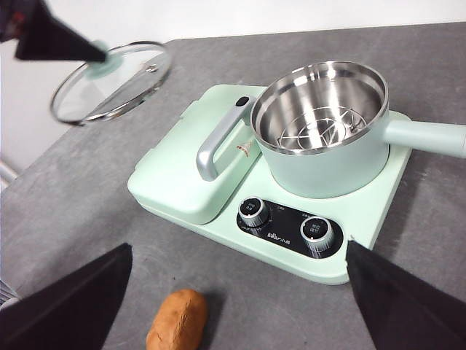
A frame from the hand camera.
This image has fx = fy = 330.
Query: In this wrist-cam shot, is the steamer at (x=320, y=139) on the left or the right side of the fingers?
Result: Right!
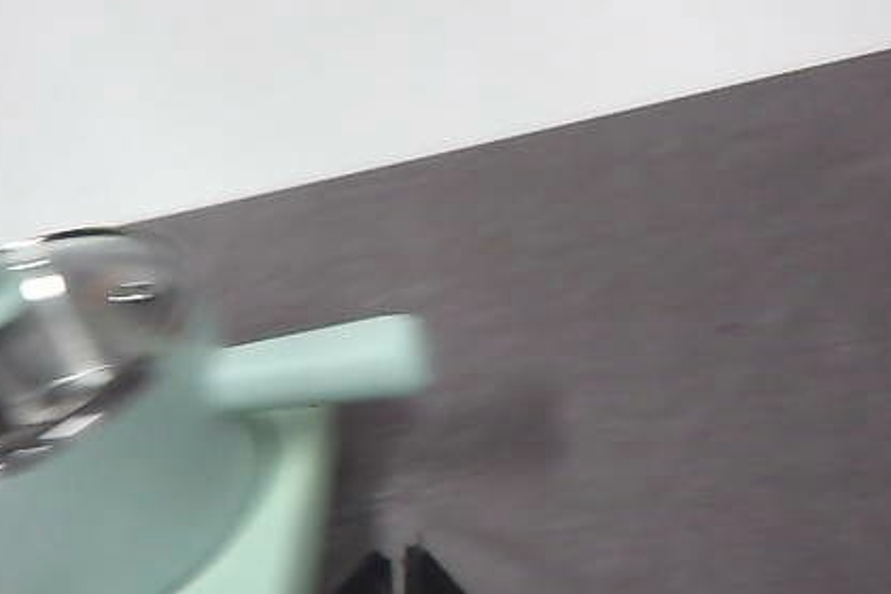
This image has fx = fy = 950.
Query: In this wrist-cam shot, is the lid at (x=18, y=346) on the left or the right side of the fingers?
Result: Left!
